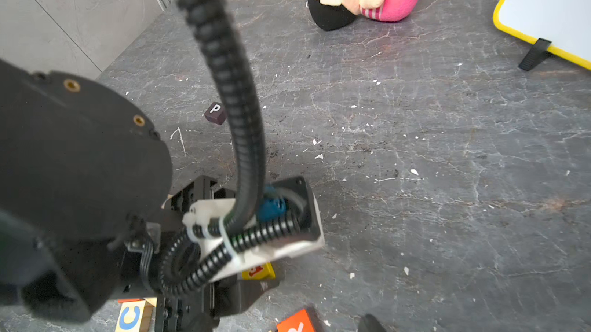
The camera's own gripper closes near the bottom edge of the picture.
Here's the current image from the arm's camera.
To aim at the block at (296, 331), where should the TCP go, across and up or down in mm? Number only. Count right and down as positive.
[7, 120]
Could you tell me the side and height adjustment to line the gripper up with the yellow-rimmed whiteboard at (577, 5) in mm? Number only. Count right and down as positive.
[306, -129]
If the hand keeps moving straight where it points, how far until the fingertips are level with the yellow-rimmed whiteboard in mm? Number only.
253
